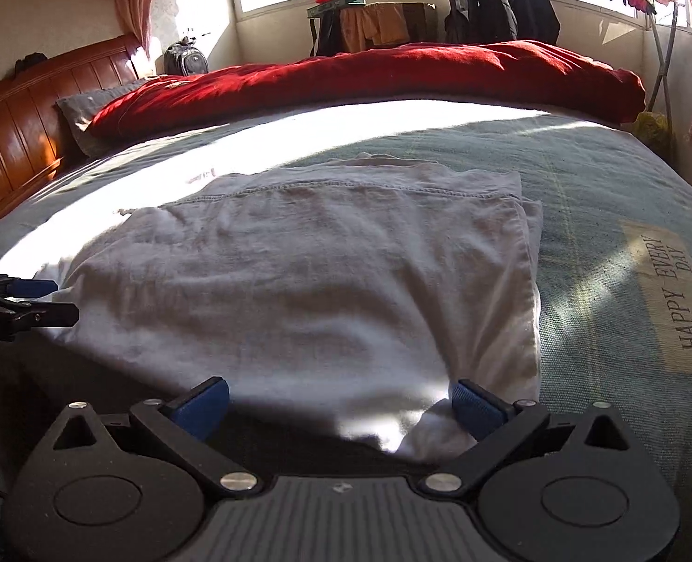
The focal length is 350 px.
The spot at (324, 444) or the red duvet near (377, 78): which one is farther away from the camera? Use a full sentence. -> Between the spot at (324, 444) and the red duvet near (377, 78), the one lying at greater depth is the red duvet near (377, 78).
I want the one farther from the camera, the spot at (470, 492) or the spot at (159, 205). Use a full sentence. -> Of the spot at (470, 492) and the spot at (159, 205), the one farther from the camera is the spot at (159, 205).
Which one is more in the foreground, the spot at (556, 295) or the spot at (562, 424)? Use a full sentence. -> Checking the spot at (556, 295) against the spot at (562, 424), the one with less depth is the spot at (562, 424).
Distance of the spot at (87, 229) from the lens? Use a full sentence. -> From the lens, the spot at (87, 229) is about 33.2 centimeters away.
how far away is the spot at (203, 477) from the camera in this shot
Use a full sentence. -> Seen from the camera, the spot at (203, 477) lies at a depth of 5.7 centimeters.
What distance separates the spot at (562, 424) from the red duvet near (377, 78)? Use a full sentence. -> The estimated distance from the red duvet near (377, 78) to the spot at (562, 424) is 80.9 centimeters.
